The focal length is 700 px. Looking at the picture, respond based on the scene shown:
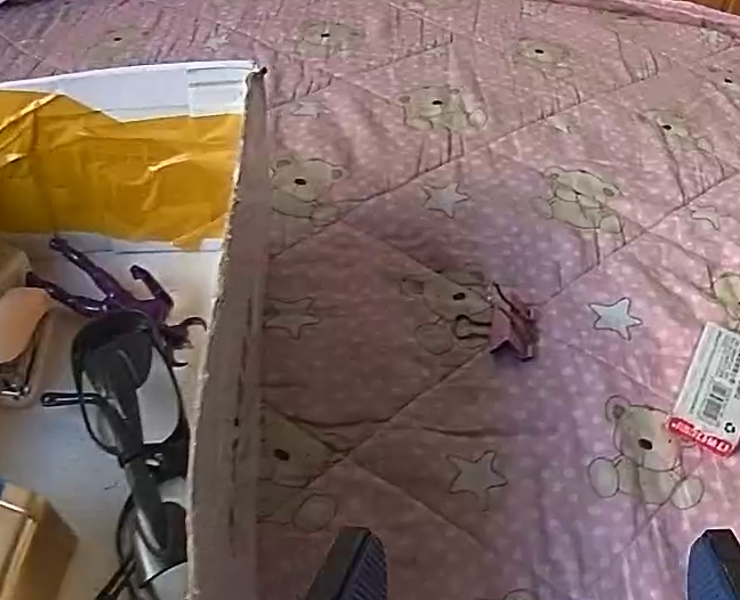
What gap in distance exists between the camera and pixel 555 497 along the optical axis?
0.299m

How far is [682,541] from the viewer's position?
0.930 ft

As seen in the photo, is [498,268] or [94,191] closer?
[94,191]

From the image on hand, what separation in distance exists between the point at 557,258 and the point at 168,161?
22.4cm

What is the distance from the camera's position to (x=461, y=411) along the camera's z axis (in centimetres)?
33.0

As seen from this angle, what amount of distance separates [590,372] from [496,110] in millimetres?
232

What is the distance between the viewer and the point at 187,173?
352mm

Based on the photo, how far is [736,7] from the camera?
61.4 cm

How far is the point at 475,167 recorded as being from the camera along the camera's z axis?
1.472 feet

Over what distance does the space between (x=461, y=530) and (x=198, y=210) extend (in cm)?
21.4

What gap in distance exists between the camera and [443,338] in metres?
0.355

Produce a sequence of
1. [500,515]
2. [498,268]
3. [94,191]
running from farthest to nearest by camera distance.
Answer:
[498,268], [94,191], [500,515]

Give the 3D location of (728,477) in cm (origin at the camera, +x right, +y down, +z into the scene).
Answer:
(17.4, 8.7, 30.4)

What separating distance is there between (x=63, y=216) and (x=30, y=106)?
75 millimetres

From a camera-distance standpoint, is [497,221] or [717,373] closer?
[717,373]

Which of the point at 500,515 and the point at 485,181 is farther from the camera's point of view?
the point at 485,181

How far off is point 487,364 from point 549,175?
0.162 m

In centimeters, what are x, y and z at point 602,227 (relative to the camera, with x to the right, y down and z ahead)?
(14.2, -4.6, 41.5)

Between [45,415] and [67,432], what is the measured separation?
18 mm

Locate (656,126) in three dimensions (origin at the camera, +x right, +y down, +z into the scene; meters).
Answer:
(0.211, -0.137, 0.491)

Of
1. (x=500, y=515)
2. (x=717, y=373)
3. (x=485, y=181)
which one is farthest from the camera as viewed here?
(x=485, y=181)

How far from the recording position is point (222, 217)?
37.4 centimetres

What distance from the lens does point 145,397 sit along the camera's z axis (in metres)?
0.329
